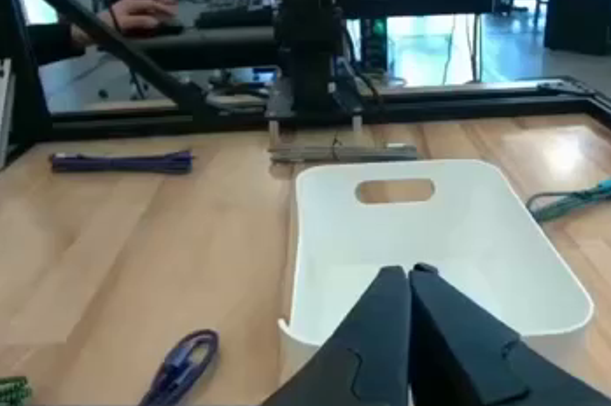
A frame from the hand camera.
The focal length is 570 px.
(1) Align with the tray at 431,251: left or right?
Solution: right
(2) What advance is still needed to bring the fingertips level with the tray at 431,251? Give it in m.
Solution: about 0.293 meters
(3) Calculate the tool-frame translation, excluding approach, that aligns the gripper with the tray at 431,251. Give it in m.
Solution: right: 0.045 meters, down: 0.139 meters
